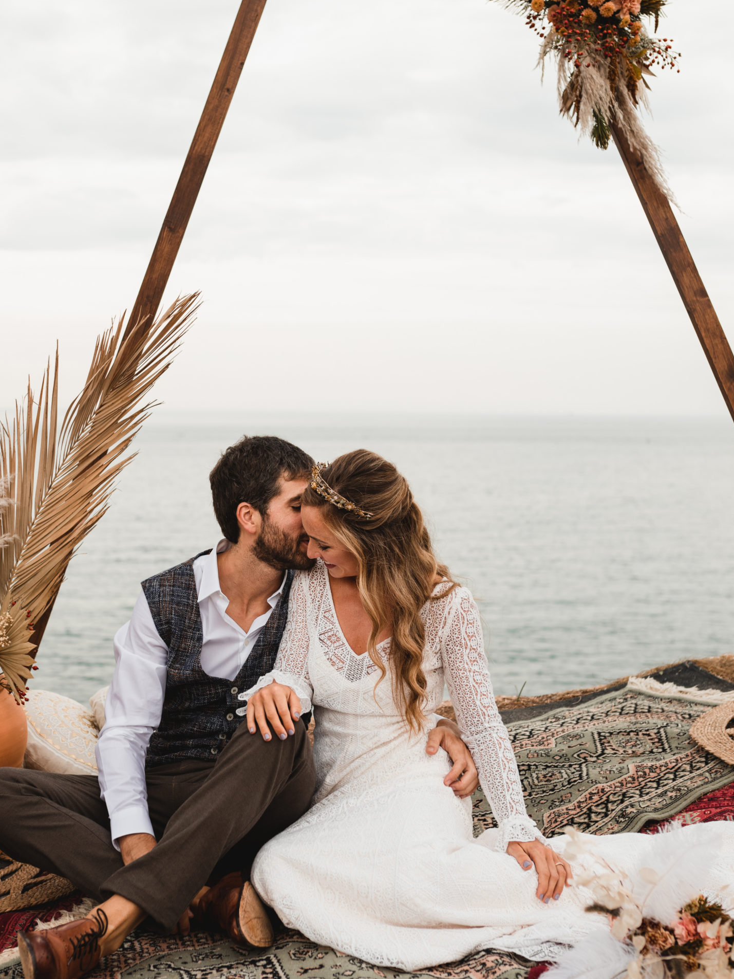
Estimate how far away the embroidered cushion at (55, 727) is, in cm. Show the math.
Edge pixels: (57, 693), (57, 773)
Physical span: about 27.5 cm
Span in the image = 773 - 693 = 80 px
Focal length: about 930 px
Depth = focal length * physical span / span in the image = 930 * 27.5 / 80 = 319.7 cm
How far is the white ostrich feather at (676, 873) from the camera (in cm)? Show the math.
Edge pixels: (704, 824), (660, 922)
Physical span: about 21.3 cm
Span in the image = sqrt((704 - 660)^2 + (922 - 824)^2) = 107 px
Depth = focal length * physical span / span in the image = 930 * 21.3 / 107 = 185.1 cm
